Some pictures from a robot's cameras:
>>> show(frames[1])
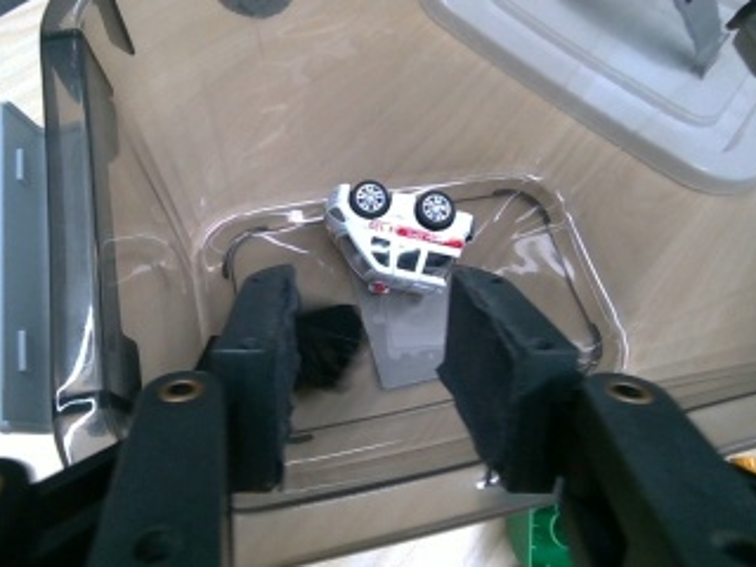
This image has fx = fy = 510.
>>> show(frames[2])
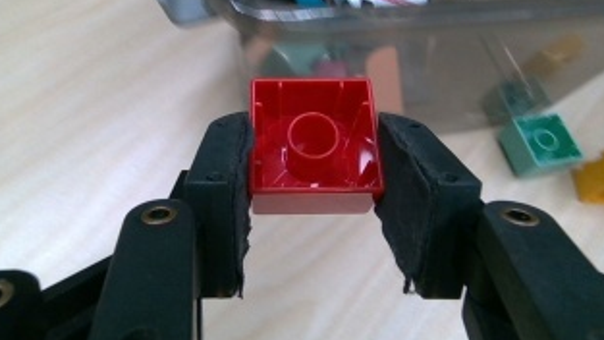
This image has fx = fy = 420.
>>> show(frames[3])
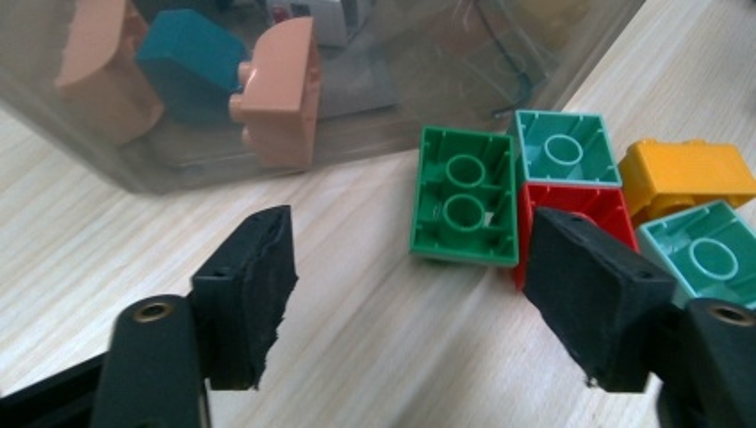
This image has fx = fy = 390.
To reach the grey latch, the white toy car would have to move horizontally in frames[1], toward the left.
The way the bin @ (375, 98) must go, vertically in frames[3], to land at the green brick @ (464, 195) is down.
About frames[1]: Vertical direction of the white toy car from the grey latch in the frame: up
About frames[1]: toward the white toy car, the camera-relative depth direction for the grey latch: farther
